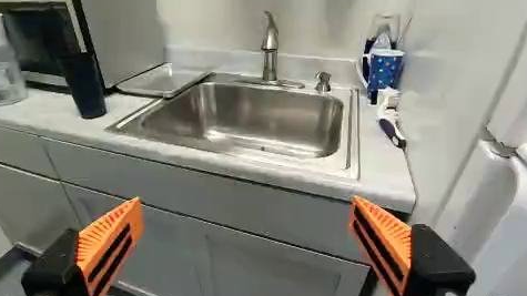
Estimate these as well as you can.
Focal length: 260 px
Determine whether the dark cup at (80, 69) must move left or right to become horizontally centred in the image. right
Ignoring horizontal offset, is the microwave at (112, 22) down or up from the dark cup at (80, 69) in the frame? up
